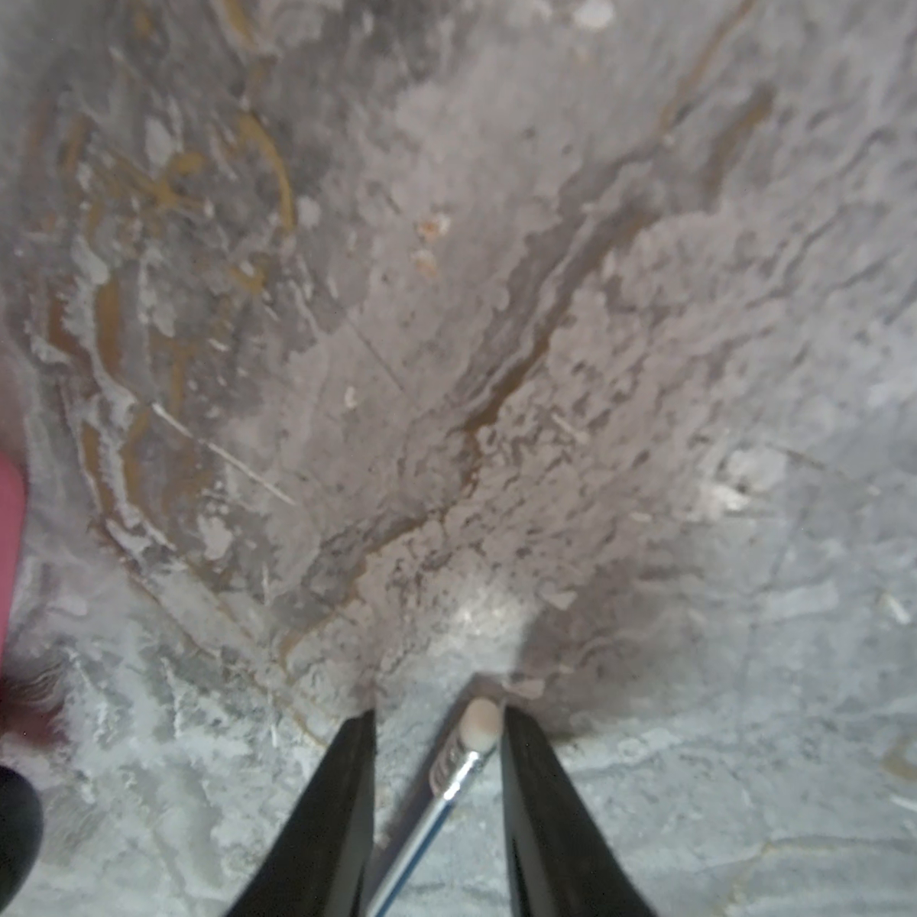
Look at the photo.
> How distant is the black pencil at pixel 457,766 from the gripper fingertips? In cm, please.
0.7 cm
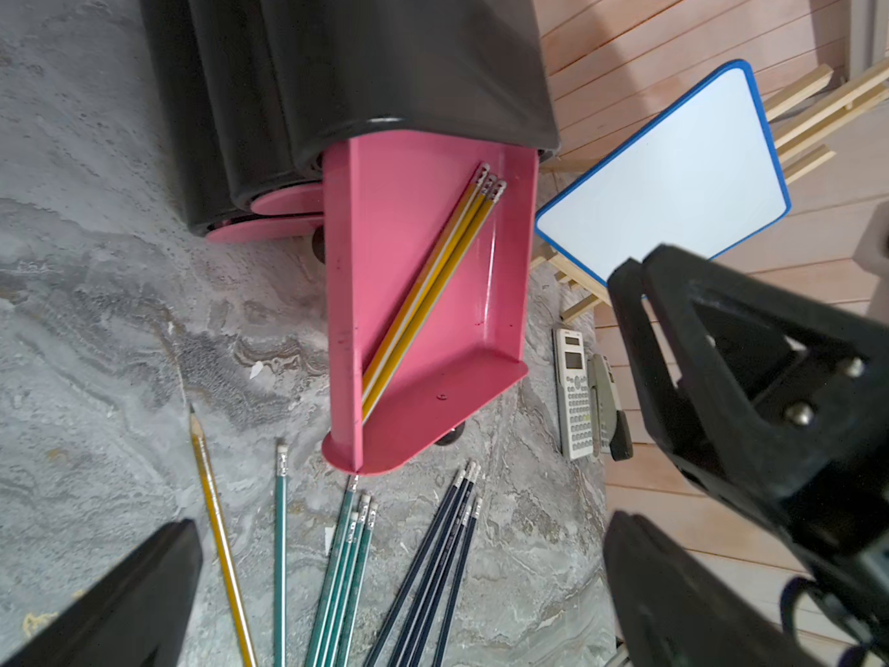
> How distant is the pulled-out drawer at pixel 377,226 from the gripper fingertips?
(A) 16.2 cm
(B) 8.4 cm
A
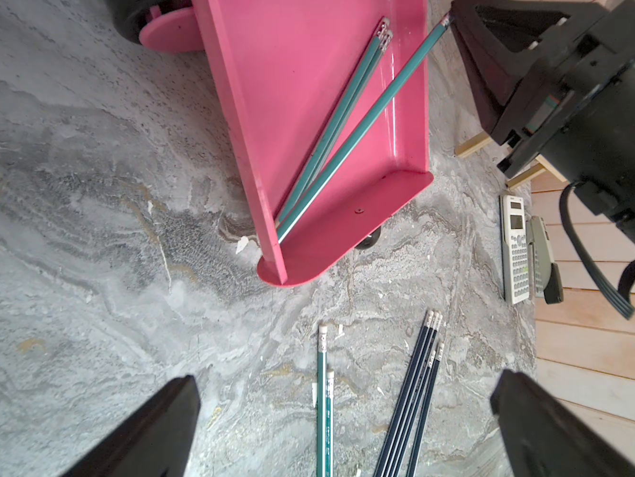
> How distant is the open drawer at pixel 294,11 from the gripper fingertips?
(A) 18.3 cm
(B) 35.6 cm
A
